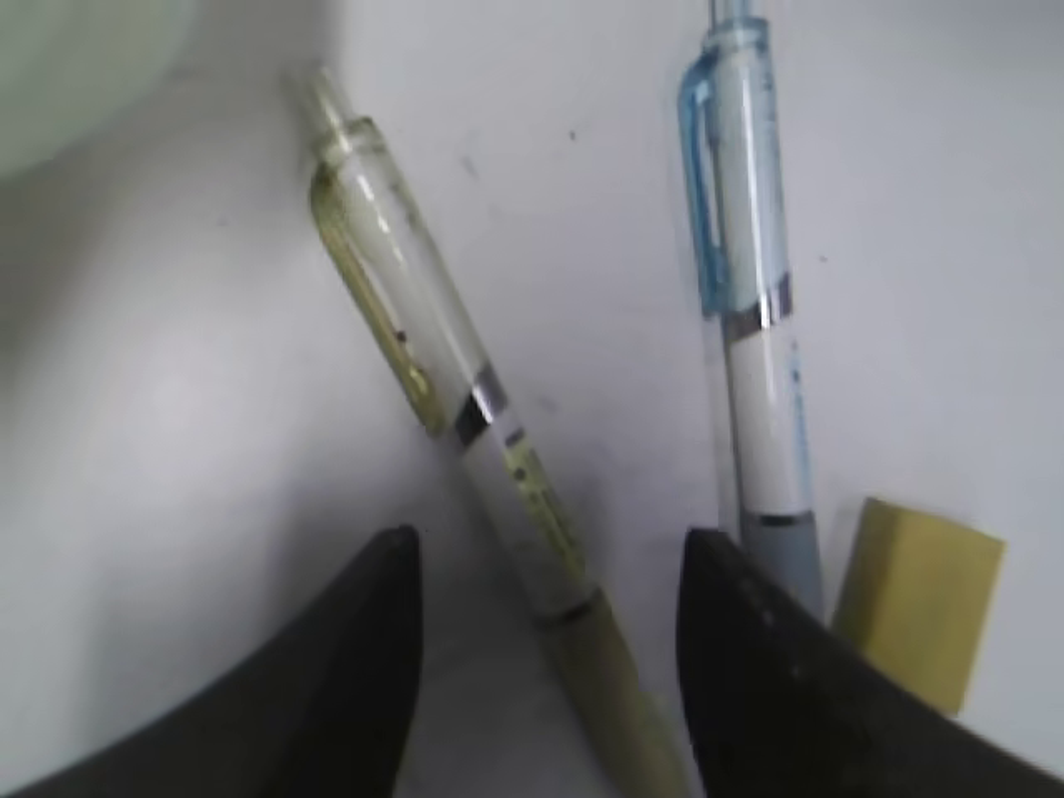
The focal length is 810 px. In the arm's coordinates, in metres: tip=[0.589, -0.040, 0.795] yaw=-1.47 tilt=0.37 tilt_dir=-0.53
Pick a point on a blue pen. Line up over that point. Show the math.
Blue pen: pixel (752, 356)
Where the gripper would land: (523, 568)
Gap right in the image: about 0.043 m
Gap up in the image: about 0.036 m
Image right, in the arm's axes = (cos(yaw), sin(yaw)) = (cos(-1.47), sin(-1.47)) = (0.101, -0.995)
Image up, in the arm's axes = (-sin(yaw), cos(yaw)) = (0.995, 0.101)
Move = gap right * image right + gap up * image up = 0.043 * (0.101, -0.995) + 0.036 * (0.995, 0.101) = (0.040, -0.039) m
Target = tip + move = (0.589, -0.040) + (0.040, -0.039) = (0.629, -0.079) m
Distance to move = sqrt(0.040^2 + (-0.039)^2) = 0.056 m
Lined up before moving (within 0.02 m)? 0.056 >= 0.02, so no
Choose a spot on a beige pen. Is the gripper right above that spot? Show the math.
Beige pen: pixel (484, 451)
Where the gripper would land: (523, 568)
Gap right in the image: about -0.007 m
Gap up in the image: about 0.021 m
Image right, in the arm's axes = (cos(yaw), sin(yaw)) = (cos(-1.47), sin(-1.47)) = (0.101, -0.995)
Image up, in the arm's axes = (-sin(yaw), cos(yaw)) = (0.995, 0.101)
Move = gap right * image right + gap up * image up = -0.007 * (0.101, -0.995) + 0.021 * (0.995, 0.101) = (0.020, 0.009) m
Target = tip + move = (0.589, -0.040) + (0.020, 0.009) = (0.609, -0.031) m
Distance to move = sqrt(0.020^2 + 0.009^2) = 0.022 m
Lined up (within 0.02 m)? 0.022 >= 0.02, so no
